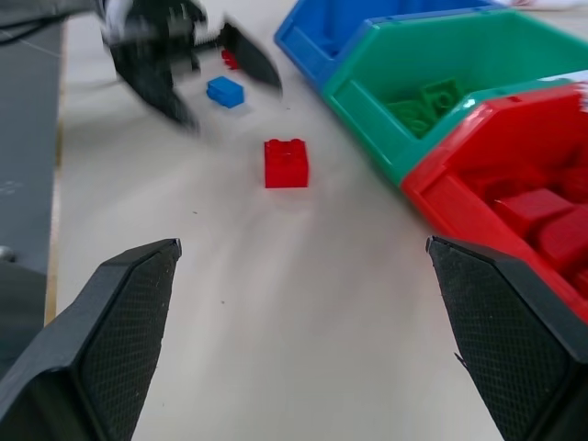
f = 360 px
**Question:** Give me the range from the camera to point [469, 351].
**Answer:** 8.2 cm

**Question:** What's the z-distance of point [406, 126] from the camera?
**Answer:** 27.8 cm

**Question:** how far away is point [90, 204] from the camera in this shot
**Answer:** 24.9 cm

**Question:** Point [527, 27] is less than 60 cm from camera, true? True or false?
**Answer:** true

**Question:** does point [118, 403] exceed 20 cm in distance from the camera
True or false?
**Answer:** false

